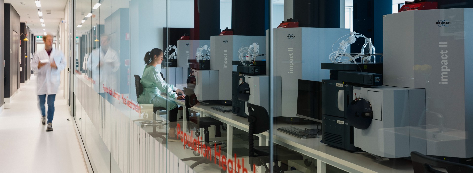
[request] What's the depth of the computer monitor near (310, 100) in this frame?
(A) 18.01 meters (B) 4.68 meters (C) 2.39 meters (D) 9.19 meters
[reply] B
[request] Give me the depth of the keyboard near (298, 132).
(A) 4.16 meters (B) 6.52 meters (C) 10.21 meters
[reply] A
[request] what depth is the spot at (361, 97) at
(A) 21.52 meters (B) 10.68 meters (C) 2.63 meters (D) 5.30 meters
[reply] D
